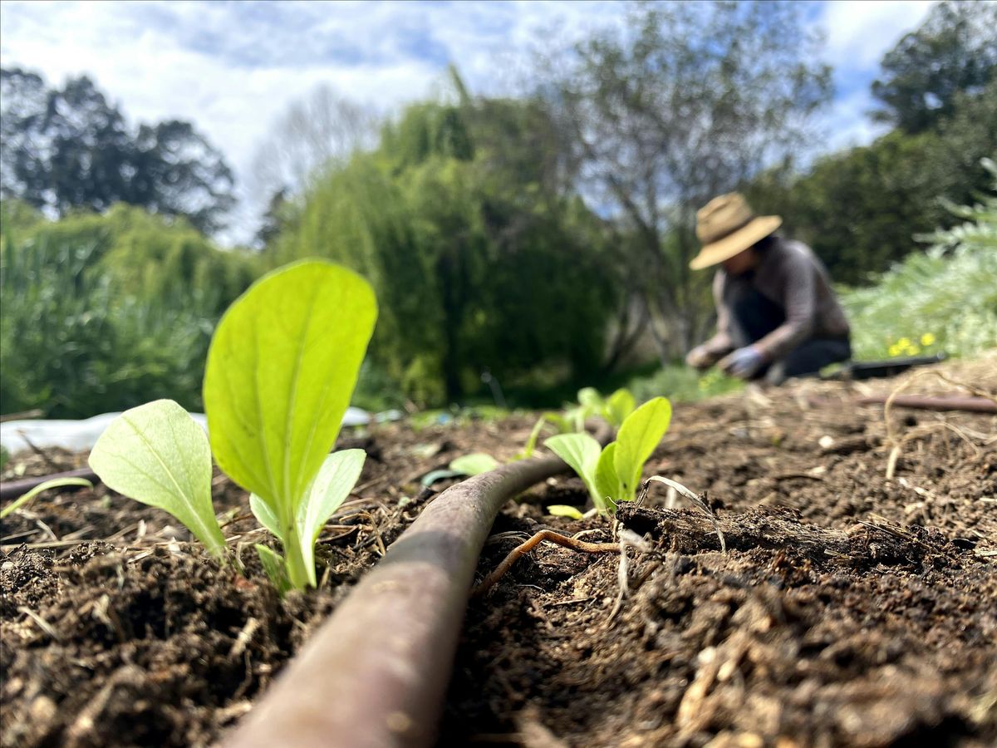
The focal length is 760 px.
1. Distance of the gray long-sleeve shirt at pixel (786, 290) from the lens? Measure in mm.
Estimated at 2611 millimetres.
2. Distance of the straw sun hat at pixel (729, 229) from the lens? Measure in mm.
Estimated at 2812 millimetres.
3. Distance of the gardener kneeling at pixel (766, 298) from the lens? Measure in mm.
Estimated at 2825 millimetres.
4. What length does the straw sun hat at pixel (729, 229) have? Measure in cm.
Roughly 37.2 centimetres.
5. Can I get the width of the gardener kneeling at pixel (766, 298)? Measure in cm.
roughly 58.8 centimetres
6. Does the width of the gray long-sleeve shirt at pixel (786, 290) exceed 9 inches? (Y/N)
Y
